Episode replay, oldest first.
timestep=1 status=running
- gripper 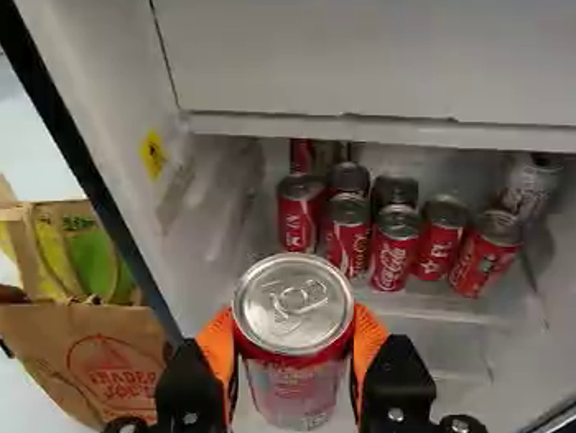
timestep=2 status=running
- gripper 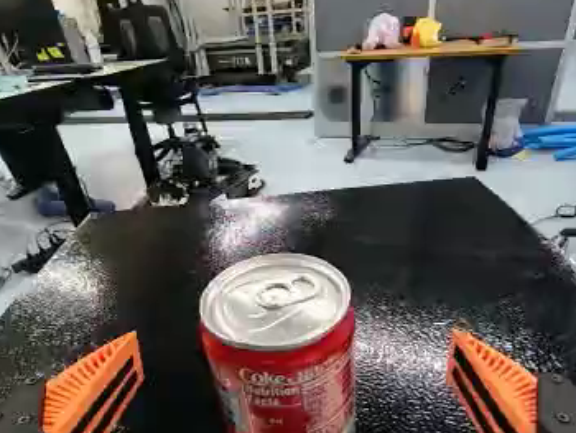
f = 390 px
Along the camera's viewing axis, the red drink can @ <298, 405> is 12.9 cm out.
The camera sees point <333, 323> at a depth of 12.8 cm.
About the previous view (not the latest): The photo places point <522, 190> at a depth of 42.0 cm.
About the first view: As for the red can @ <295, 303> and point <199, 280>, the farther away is point <199, 280>.
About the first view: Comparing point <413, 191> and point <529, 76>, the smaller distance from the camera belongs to point <529, 76>.
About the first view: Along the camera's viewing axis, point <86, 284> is 90.8 cm out.
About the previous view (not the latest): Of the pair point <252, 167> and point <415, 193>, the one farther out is point <252, 167>.
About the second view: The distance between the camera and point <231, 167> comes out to 256.2 cm.
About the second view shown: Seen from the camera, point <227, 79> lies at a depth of 574.6 cm.
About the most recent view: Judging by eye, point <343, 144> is 330.2 cm from the camera.
